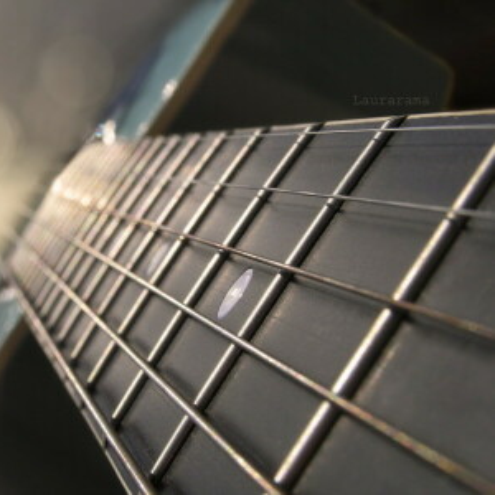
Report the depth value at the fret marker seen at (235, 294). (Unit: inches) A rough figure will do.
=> I'd estimate 5 in.
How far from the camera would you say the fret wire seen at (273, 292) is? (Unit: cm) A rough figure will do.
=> The depth is 12 cm.
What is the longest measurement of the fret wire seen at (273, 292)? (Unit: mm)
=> That's around 47 mm.
